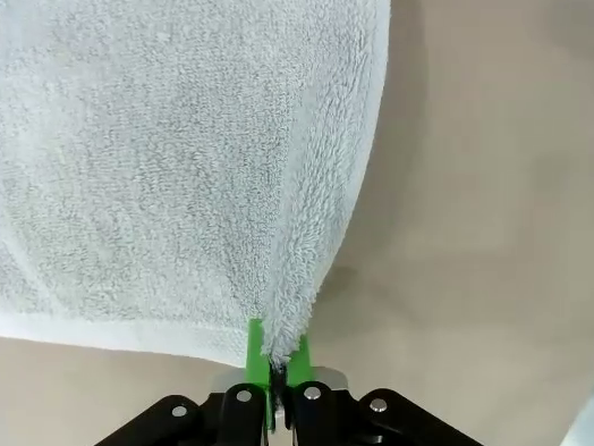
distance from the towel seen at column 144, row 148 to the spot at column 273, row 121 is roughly 5.0 cm
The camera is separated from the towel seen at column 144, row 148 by 14.5 cm.
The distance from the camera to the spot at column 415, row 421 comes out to 9.4 cm.
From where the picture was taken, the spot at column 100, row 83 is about 13.8 cm away.
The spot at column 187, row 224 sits 15.3 cm from the camera.
